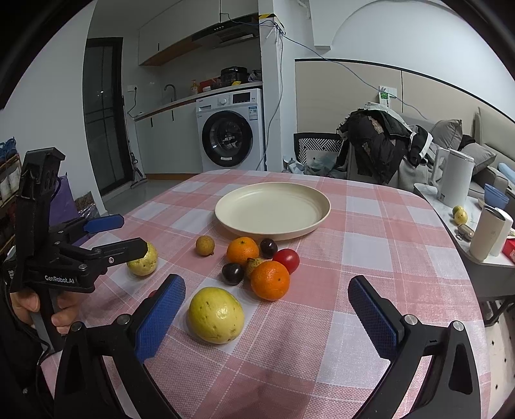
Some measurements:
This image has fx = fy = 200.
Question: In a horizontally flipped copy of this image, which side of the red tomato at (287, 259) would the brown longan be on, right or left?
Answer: right

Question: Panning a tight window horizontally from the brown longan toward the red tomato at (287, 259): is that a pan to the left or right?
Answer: right

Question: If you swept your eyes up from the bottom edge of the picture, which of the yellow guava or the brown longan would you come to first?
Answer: the yellow guava

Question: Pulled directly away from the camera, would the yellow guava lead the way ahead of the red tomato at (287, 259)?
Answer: no

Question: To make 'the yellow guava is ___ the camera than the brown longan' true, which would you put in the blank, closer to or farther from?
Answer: closer to

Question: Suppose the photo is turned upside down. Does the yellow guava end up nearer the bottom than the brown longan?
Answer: no

